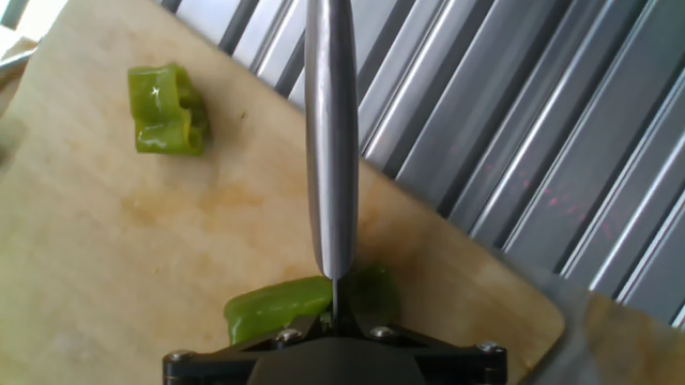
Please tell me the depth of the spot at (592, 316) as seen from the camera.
Approx. 294mm
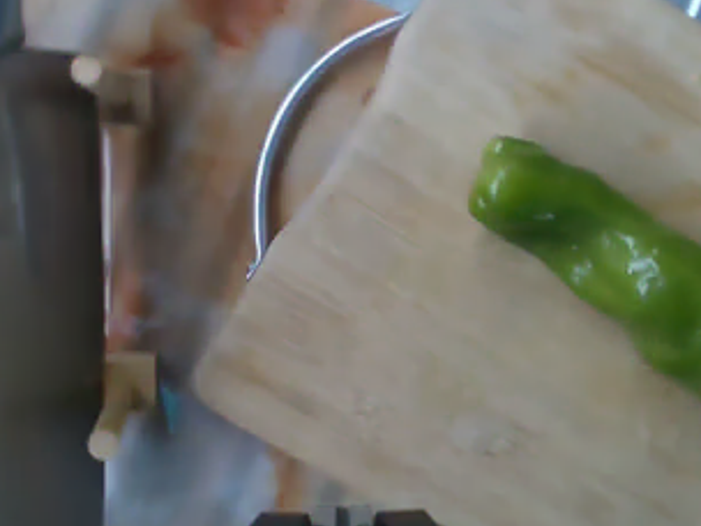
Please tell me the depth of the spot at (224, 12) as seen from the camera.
Approx. 414mm
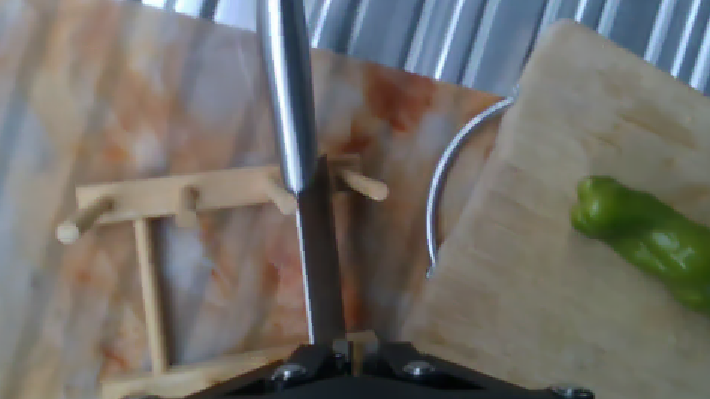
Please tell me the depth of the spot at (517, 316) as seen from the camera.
Approx. 428mm
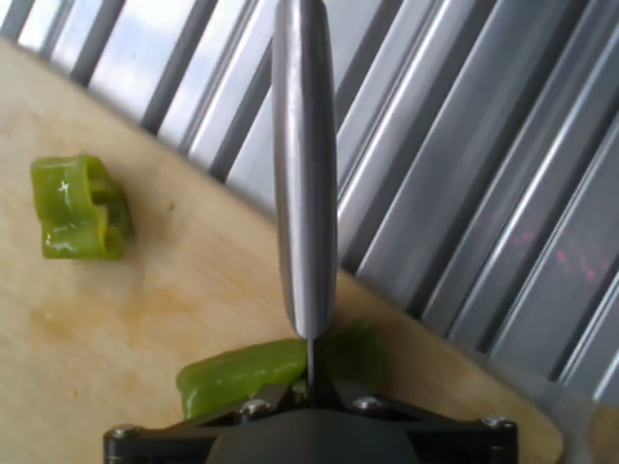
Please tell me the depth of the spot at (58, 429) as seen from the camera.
Approx. 287mm
